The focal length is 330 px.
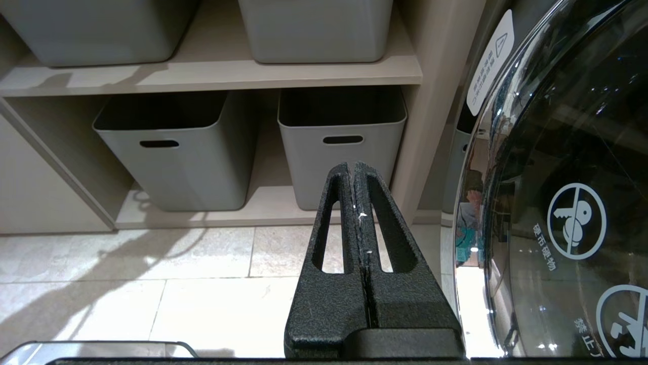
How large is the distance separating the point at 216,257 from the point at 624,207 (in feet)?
2.654

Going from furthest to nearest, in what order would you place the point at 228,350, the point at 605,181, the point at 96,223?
the point at 96,223, the point at 228,350, the point at 605,181

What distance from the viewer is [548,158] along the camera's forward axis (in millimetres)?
251

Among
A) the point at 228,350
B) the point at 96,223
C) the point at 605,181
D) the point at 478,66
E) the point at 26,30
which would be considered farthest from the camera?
the point at 96,223

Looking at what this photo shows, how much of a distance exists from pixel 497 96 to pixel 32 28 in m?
0.680

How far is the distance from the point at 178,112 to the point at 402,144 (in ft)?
1.968

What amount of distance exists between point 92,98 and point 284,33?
0.543 metres

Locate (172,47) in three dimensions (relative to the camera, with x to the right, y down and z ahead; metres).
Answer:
(-0.270, -0.241, 0.585)

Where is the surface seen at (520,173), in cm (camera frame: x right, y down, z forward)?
(16.8, -0.8, 28.0)

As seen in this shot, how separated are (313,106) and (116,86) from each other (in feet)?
1.444

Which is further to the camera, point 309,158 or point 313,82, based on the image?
point 309,158

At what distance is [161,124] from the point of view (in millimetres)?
842

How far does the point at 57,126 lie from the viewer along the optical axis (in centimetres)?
67.8

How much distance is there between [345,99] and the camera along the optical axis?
0.834 meters

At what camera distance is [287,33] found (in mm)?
517

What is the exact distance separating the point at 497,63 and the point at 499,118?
0.047 meters

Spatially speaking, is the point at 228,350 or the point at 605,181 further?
the point at 228,350

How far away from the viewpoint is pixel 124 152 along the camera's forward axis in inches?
27.13

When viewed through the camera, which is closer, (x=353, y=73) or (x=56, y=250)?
(x=353, y=73)

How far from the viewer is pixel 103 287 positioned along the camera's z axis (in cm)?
79.7

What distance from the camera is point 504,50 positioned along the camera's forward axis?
0.275 metres

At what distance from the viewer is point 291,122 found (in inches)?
30.89

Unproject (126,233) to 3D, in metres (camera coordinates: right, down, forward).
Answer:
(-0.535, 0.137, 0.891)
